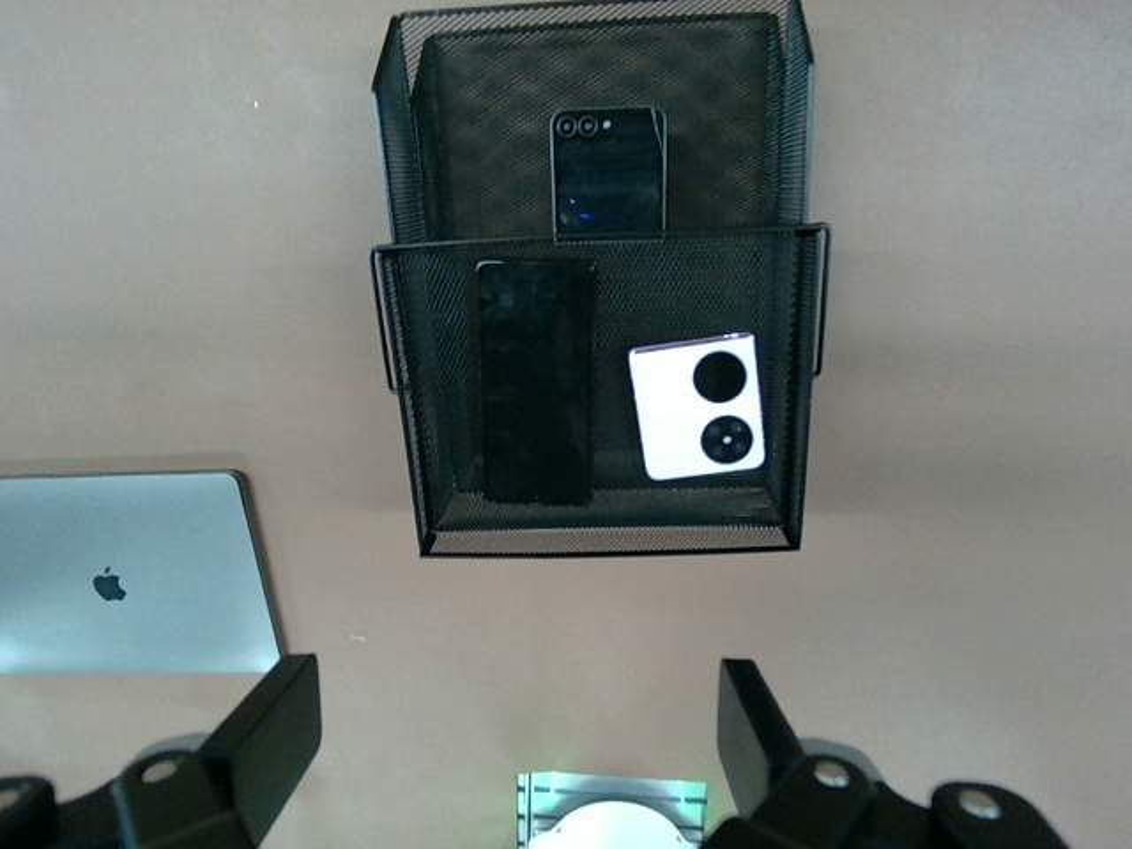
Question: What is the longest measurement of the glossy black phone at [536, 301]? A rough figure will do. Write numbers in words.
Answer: sixteen centimetres

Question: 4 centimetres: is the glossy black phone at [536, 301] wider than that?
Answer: yes

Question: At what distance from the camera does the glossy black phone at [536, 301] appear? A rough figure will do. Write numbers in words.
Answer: forty-one centimetres

